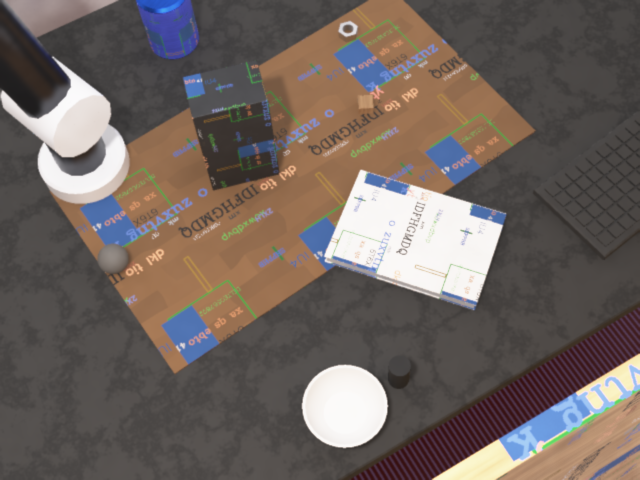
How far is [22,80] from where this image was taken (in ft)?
3.505

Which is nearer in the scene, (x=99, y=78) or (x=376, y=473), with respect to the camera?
(x=99, y=78)

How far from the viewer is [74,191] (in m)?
1.268

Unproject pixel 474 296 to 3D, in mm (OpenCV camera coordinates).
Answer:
(194, 71, 1192)

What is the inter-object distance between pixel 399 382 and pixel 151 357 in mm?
313

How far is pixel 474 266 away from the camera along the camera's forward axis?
121.1 centimetres

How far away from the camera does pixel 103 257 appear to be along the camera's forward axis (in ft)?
3.989

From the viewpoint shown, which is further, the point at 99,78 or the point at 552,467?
the point at 99,78

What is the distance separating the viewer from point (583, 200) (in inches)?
49.19

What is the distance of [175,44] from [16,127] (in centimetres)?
25.8

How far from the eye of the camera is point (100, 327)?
1.215 m

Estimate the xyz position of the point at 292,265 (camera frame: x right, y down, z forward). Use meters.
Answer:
(-0.036, 0.033, 1.240)

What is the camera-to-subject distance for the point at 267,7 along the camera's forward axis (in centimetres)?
144.5

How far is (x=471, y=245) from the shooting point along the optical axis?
1.225 m

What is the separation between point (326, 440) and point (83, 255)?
419 millimetres

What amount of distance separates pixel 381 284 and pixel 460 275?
10.2 centimetres

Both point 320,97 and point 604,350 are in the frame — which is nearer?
point 320,97
